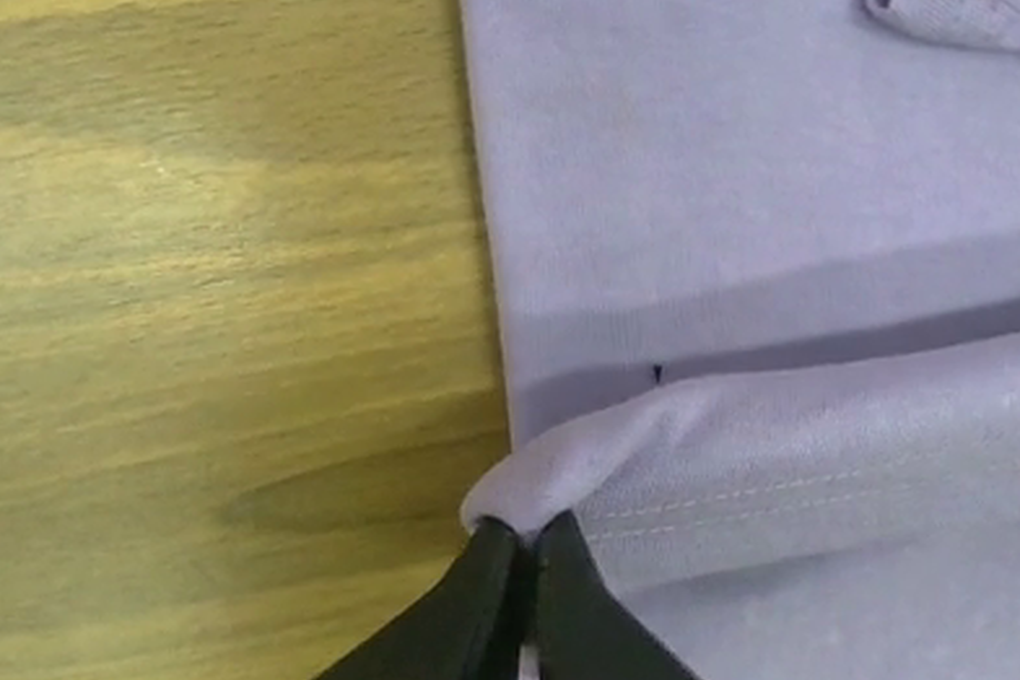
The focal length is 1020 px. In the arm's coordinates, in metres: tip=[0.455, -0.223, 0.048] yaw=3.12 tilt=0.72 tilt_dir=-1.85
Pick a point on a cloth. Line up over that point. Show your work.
Cloth: pixel (938, 112)
Going straight down, the gripper lands at: (500, 484)
Error right in the picture ≈ 0.077 m
Error up in the picture ≈ 0.064 m
Picture right, in the arm's axes = (cos(yaw), sin(yaw)) = (cos(3.12), sin(3.12)) = (-1.000, 0.022)
Picture up, in the arm's axes = (-sin(yaw), cos(yaw)) = (-0.022, -1.000)
Move = error right · picture right + error up · picture up = 0.077 · (-1.000, 0.022) + 0.064 · (-0.022, -1.000) = (-0.078, -0.062) m
Goal = tip + move = (0.455, -0.223) + (-0.078, -0.062) = (0.377, -0.285) m
Length of the move = √((-0.078)² + (-0.062)²) = 0.100 m
Already lined up (within 0.02 m)? 0.100 ≥ 0.02, so no
